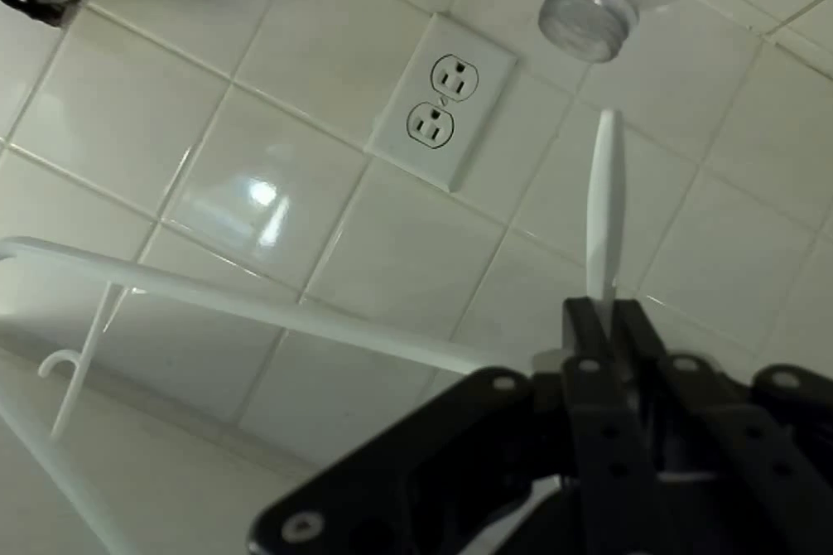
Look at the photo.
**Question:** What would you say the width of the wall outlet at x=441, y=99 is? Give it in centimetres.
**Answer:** 7cm

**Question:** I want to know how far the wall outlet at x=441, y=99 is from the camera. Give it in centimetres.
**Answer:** 44cm

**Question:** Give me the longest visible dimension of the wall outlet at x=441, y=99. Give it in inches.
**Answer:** 4in

